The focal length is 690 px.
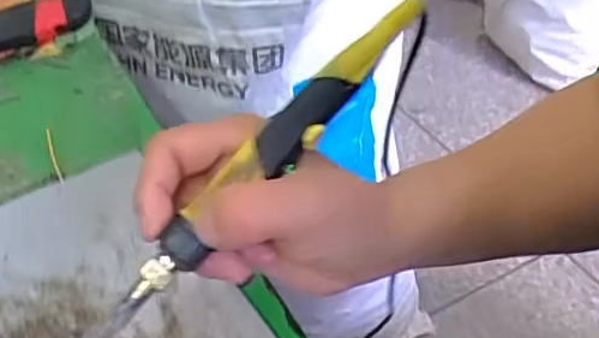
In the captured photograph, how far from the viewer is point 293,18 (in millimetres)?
556

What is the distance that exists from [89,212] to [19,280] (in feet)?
0.174

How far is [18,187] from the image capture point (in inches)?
16.19

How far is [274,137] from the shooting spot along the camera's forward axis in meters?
0.274

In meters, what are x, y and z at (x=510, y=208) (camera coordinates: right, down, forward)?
(0.106, 0.020, 0.351)

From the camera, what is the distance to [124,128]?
441 millimetres

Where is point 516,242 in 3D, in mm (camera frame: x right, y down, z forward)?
(110, 37, 354)

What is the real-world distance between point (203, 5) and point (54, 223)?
241 millimetres

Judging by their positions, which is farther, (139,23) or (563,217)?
(139,23)

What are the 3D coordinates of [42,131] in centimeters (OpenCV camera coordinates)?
(-16.7, -2.4, 44.6)

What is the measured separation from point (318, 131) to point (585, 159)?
0.550 feet

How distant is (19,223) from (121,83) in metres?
0.147

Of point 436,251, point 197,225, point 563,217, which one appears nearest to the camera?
point 197,225

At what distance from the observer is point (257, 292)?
337 millimetres

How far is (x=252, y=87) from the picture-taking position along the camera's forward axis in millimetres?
591

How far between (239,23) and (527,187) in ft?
0.939

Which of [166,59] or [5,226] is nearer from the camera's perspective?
[5,226]

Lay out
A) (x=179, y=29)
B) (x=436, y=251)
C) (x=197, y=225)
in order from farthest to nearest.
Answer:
(x=179, y=29)
(x=436, y=251)
(x=197, y=225)

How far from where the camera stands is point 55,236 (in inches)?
14.37

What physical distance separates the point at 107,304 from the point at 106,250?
0.036m

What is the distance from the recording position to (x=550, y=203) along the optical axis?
14.18 inches

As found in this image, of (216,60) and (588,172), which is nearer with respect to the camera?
(588,172)

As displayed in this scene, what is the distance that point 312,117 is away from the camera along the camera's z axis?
0.897 ft
